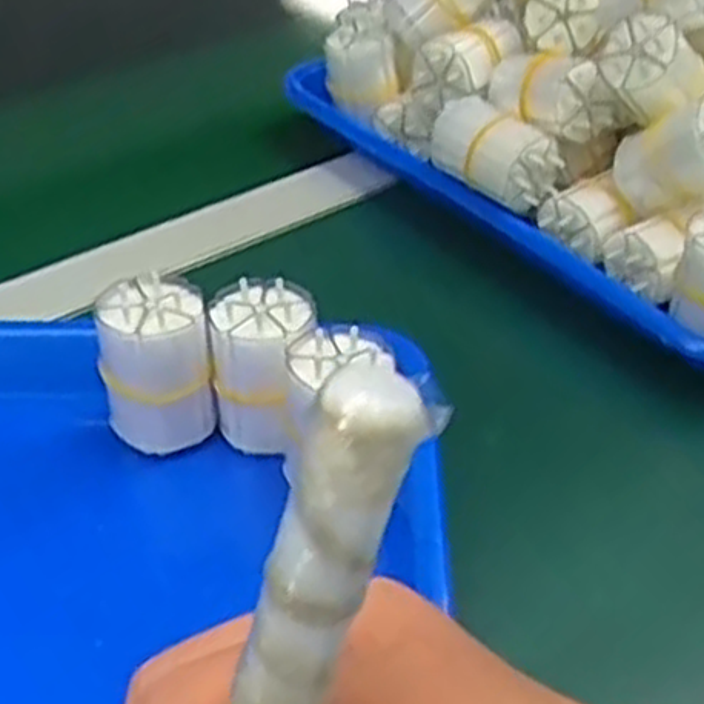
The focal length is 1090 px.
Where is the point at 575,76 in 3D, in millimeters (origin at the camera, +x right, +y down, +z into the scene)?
(105, -129, 512)

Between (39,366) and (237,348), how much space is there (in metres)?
0.107

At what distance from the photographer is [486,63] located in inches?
21.86

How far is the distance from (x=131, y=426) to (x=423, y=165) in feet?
0.712

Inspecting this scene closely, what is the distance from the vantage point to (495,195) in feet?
1.695

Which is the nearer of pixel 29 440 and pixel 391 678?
pixel 391 678

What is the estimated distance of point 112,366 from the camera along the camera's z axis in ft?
1.340

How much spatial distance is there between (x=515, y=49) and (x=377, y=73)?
3.08 inches

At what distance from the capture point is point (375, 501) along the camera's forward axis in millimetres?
169

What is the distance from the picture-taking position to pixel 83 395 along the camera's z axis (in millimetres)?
456

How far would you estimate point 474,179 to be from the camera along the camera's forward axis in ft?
1.719

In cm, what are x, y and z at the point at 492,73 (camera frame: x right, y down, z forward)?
(7.2, -14.1, 55.8)

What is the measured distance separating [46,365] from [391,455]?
12.59 inches

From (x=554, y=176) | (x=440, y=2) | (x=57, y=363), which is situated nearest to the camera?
(x=57, y=363)

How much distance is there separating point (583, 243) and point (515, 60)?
10.8cm

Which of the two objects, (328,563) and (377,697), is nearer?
(328,563)

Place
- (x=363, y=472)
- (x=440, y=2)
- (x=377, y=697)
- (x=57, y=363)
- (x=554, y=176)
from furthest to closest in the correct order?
(x=440, y=2)
(x=554, y=176)
(x=57, y=363)
(x=377, y=697)
(x=363, y=472)

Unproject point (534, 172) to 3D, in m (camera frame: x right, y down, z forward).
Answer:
(0.086, -0.084, 0.513)

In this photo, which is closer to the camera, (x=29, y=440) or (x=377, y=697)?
(x=377, y=697)

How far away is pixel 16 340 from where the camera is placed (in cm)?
45.6

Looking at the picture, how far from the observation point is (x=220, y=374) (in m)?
0.412

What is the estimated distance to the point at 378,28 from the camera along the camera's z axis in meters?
0.599

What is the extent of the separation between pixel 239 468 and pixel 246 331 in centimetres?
6.1
